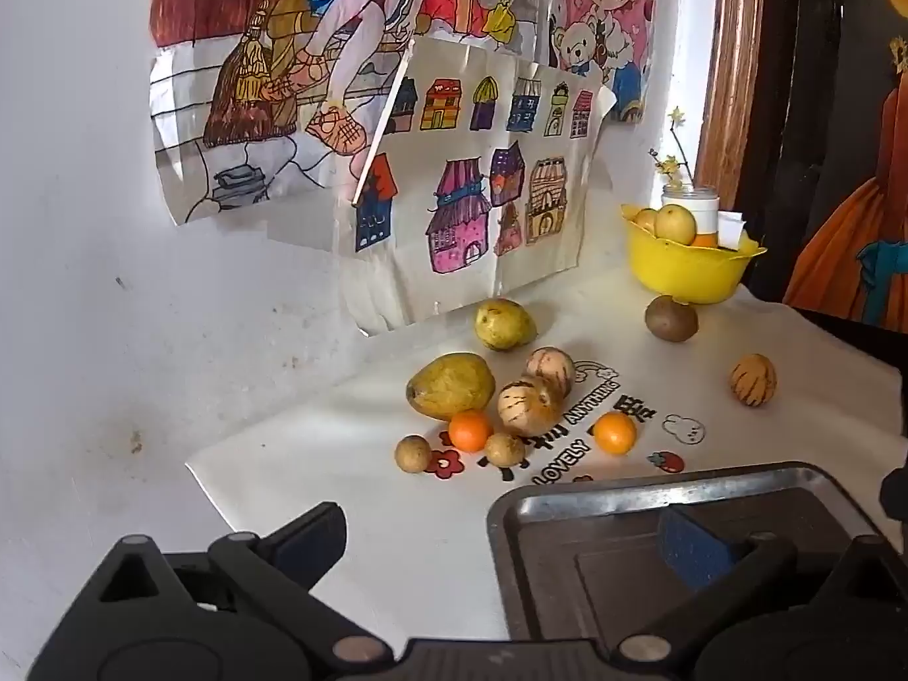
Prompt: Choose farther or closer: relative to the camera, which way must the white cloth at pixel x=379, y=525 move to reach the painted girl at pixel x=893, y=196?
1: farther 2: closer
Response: 1: farther

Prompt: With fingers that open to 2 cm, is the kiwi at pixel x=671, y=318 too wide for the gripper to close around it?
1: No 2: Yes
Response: 2: Yes

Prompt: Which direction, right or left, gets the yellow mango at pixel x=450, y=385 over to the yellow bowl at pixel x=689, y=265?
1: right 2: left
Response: 1: right

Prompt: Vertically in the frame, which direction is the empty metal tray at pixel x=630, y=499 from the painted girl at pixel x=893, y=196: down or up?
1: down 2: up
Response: 1: down

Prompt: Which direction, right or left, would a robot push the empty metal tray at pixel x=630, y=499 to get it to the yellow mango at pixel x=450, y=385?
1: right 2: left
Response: 2: left

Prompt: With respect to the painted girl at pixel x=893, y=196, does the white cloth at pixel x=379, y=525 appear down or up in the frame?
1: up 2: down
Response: 2: down

